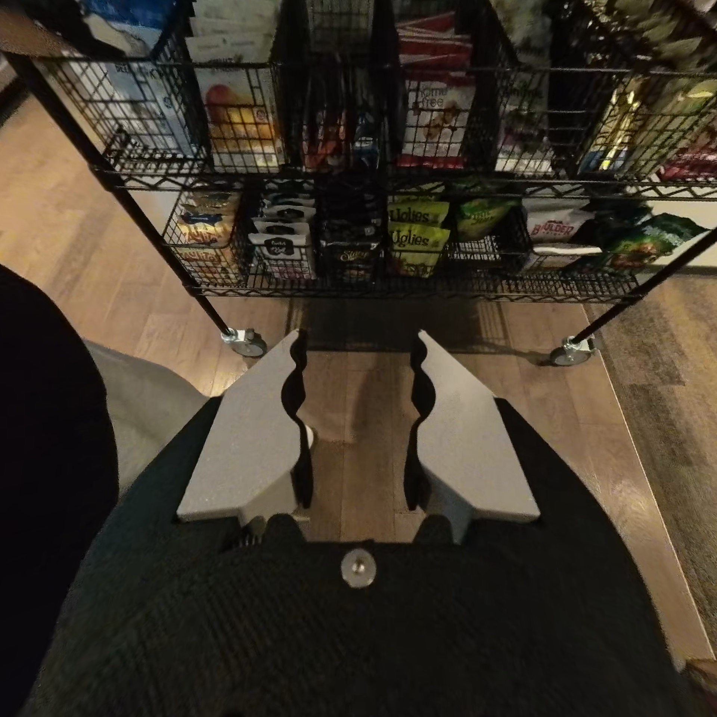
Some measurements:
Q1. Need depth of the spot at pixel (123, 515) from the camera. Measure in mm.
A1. around 61 millimeters

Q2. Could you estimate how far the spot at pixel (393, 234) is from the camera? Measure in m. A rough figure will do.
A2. around 0.69 meters

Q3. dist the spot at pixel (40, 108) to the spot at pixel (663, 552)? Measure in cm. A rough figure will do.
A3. around 377 centimeters

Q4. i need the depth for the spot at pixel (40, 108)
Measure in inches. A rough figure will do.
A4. around 75 inches

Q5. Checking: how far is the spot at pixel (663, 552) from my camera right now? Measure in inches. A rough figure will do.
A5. around 36 inches

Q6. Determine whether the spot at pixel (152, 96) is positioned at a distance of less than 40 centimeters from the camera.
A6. nope

